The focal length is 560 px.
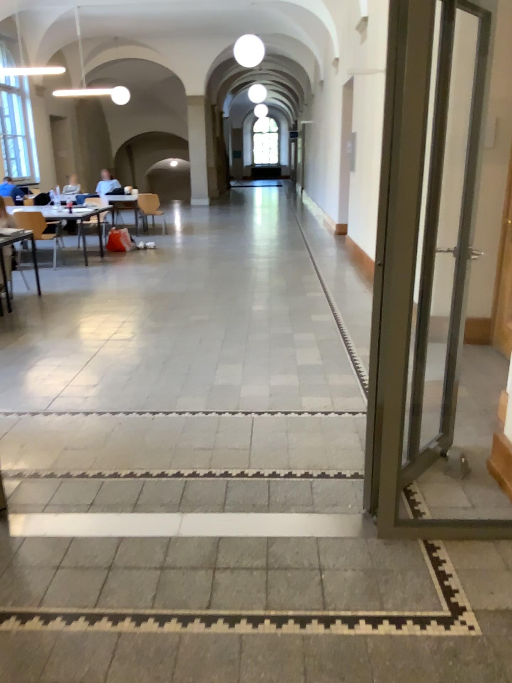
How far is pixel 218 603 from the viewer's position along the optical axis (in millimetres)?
1973

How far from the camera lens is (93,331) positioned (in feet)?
16.4

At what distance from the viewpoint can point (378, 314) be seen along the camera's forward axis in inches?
84.6

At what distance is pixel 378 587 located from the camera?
80.3 inches

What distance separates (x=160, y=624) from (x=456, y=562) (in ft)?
3.68

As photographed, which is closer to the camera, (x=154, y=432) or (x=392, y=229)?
(x=392, y=229)

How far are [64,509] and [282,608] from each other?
1.11 meters

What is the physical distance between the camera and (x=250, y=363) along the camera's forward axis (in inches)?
168

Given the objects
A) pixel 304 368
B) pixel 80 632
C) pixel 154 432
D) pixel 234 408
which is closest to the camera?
pixel 80 632

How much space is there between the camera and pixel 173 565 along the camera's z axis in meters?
2.16

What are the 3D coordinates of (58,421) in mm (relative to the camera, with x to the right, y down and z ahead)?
(-1169, 521, 3361)

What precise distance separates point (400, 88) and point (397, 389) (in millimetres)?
1096

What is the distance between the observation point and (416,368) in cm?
222

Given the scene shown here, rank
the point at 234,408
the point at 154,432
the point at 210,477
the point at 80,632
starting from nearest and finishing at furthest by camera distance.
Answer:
the point at 80,632
the point at 210,477
the point at 154,432
the point at 234,408

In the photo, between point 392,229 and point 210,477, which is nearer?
point 392,229

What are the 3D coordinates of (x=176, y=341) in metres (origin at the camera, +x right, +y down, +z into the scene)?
(-0.66, 0.06, 4.73)

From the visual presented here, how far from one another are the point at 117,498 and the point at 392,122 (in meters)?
1.95

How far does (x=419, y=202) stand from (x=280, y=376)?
223 cm

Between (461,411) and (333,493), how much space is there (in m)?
0.77

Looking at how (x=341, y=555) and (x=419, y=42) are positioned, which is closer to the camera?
(x=419, y=42)

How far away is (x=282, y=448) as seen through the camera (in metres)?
3.03

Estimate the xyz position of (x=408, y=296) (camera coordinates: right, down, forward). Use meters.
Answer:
(0.56, -0.14, 2.08)

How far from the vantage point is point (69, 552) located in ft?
7.35
